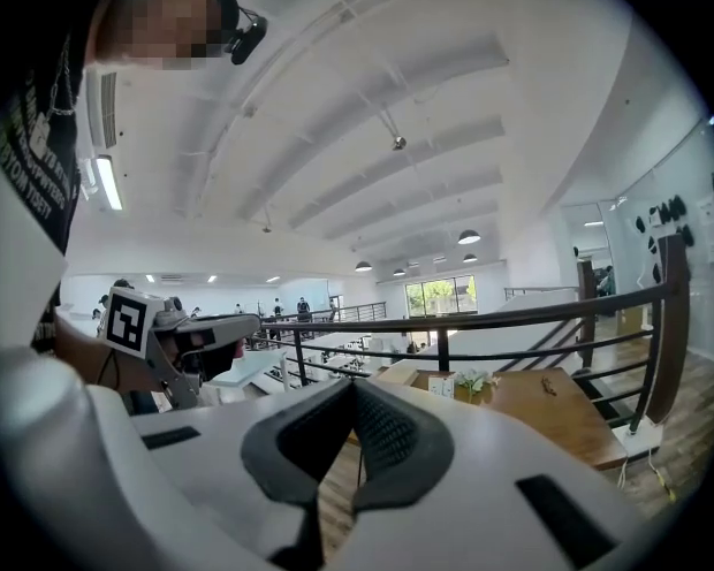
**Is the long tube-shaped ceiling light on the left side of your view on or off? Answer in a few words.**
It is switched on

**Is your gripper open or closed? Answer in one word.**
Closed

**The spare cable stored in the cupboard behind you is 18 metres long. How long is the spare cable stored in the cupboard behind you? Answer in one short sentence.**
The spare cable is 18 metres long.

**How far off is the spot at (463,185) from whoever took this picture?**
roughly 3.56 meters

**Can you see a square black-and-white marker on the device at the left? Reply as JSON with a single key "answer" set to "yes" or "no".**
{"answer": "yes"}

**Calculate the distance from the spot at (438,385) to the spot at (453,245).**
roughly 6.38 meters

